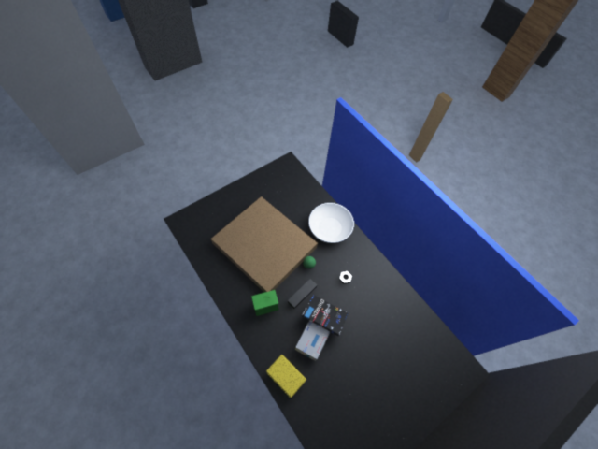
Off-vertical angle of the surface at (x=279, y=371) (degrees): 90
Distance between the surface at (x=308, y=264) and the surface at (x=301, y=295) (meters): 0.10
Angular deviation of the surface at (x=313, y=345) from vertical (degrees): 90
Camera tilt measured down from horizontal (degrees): 61
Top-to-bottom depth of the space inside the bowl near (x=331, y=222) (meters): 0.04
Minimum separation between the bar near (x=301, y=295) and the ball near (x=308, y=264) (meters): 0.03
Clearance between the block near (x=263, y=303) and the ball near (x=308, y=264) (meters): 0.13
